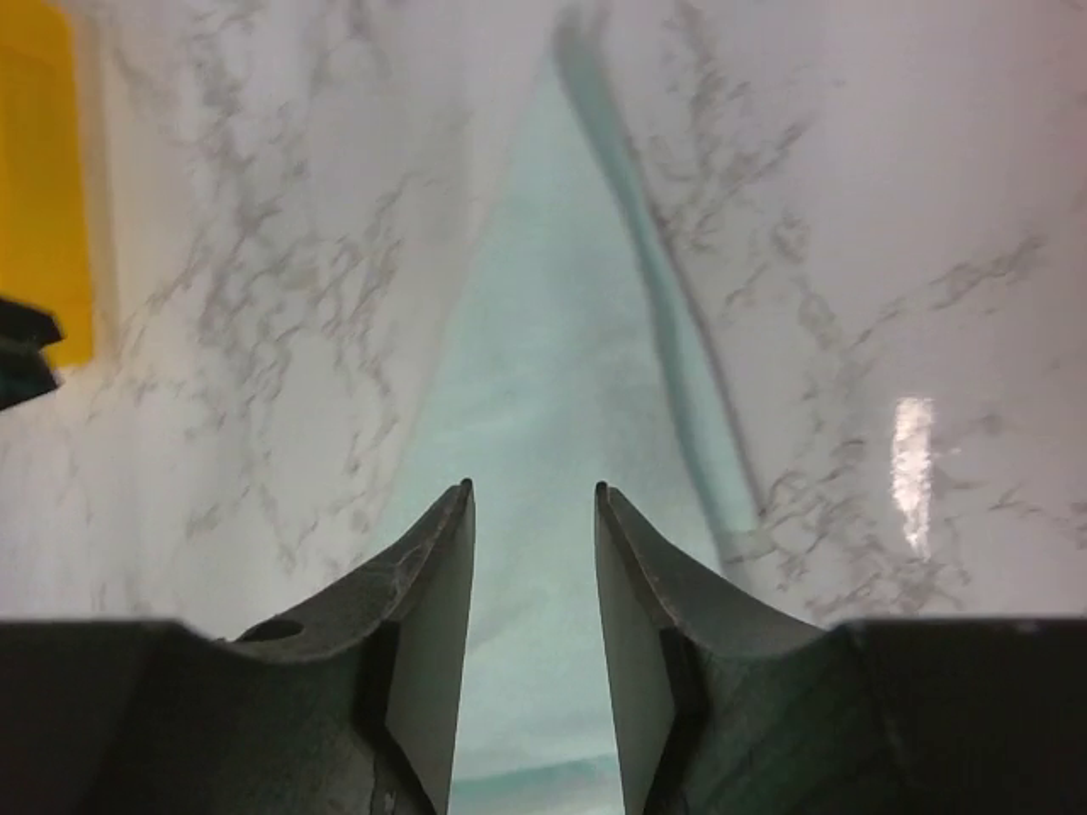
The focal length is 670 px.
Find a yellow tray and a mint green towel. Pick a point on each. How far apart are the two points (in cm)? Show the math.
Yellow tray: at (43, 221), depth ≈ 39.5 cm
Mint green towel: at (574, 382), depth ≈ 30.4 cm
Gap across the image ≈ 33.0 cm
Depth gap = 39.5 - 30.4 = 9.1 cm
Total distance = sqrt(gap across the image^2 + depth gap^2) = sqrt(33.0^2 + 9.1^2) = 34.2 cm
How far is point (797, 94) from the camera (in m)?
0.254
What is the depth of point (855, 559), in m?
0.265
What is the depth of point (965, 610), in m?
0.251
